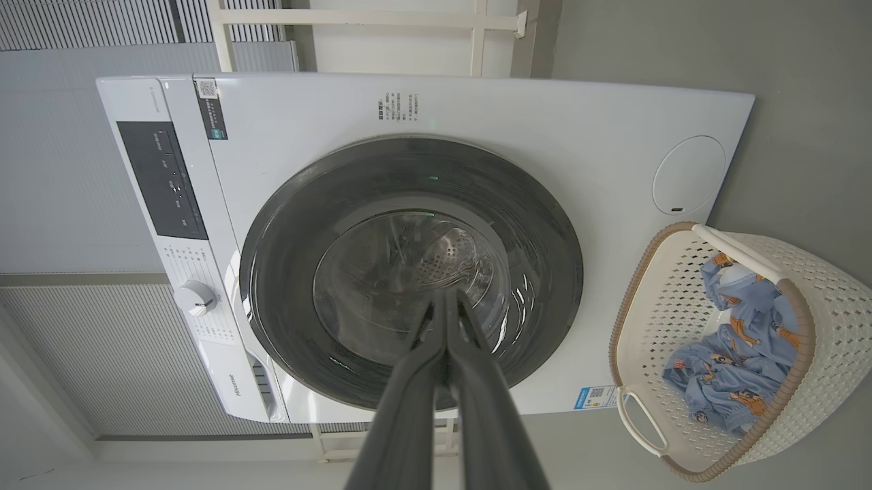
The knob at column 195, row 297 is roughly 4.9cm across.
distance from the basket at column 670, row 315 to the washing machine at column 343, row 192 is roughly 49.2cm
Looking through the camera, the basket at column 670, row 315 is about 49.0cm away.
